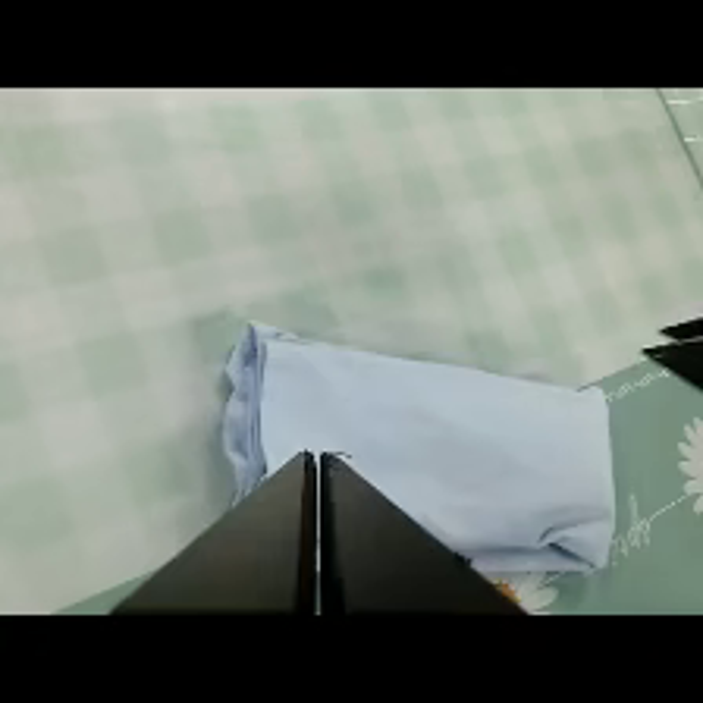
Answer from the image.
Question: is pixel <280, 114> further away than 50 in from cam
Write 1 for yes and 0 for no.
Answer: 0

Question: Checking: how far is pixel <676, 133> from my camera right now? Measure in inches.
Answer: about 33.8 in

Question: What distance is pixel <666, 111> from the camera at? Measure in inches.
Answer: about 33.9 in

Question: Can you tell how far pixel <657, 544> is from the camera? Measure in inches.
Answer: about 26.6 in

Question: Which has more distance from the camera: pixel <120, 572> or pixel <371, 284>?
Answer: pixel <371, 284>

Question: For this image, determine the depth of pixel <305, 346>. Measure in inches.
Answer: about 22.1 in

